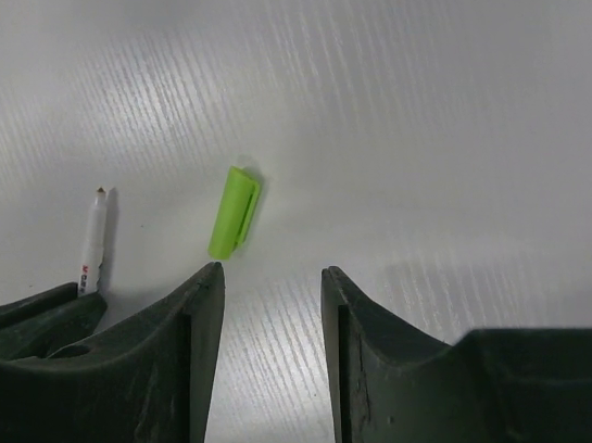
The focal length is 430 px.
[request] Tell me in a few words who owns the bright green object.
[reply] Can't tell from the photo.
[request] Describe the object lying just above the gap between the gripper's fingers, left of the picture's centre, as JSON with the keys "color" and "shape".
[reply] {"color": "green", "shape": "small oblong block"}
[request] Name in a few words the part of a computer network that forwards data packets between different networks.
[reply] A router.
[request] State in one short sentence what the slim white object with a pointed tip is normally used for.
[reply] It looks like a pen or marker, which is normally used for writing or drawing.
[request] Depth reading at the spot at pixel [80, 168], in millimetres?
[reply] ~212 mm
